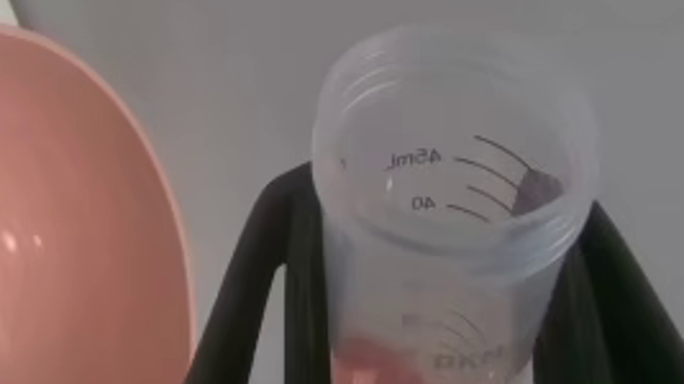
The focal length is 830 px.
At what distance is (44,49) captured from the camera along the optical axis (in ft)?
0.75

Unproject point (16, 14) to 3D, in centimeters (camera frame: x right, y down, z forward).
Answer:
(-12.6, -6.9, 32.7)

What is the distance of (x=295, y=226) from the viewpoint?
110 millimetres

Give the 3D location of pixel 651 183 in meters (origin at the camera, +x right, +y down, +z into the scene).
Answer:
(0.113, -0.003, 0.301)

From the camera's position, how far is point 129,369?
272 mm

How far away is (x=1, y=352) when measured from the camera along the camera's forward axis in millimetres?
260

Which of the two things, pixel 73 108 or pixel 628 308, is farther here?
pixel 73 108

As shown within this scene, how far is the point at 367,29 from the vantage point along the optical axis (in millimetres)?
298

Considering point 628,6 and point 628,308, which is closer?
point 628,308

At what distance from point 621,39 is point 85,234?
0.622 feet

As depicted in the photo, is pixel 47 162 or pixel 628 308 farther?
pixel 47 162

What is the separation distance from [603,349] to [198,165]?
0.873 feet

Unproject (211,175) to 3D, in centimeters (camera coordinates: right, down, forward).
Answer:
(-5.3, -0.6, 34.1)

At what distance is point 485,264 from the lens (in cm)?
9.5

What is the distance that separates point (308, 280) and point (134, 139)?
177mm

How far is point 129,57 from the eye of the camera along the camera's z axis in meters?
0.33

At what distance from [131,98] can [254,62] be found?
0.06 m

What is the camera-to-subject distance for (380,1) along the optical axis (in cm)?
29.3

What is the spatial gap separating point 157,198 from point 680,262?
195mm

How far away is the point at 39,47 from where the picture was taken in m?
0.23

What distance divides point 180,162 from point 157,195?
68mm
